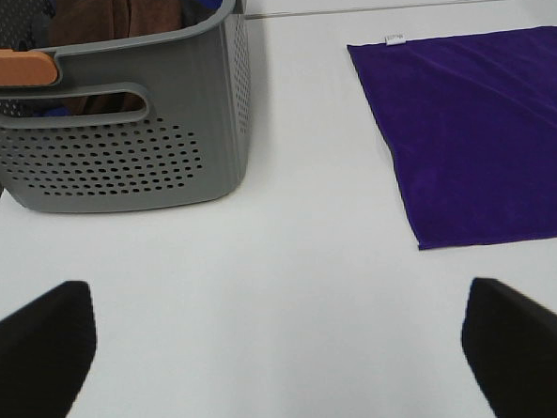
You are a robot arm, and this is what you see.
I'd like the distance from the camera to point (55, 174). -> Maybe 40.5 cm.
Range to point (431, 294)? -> 38.7 cm.
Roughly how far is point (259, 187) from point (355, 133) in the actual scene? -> About 12.8 cm.
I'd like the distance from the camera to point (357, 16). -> 66.3 cm from the camera.
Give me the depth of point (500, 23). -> Roughly 62.9 cm from the viewpoint.
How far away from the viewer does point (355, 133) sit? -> About 51.1 cm from the camera.
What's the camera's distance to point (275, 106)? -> 54.8 cm.
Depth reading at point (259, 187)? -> Around 46.9 cm.
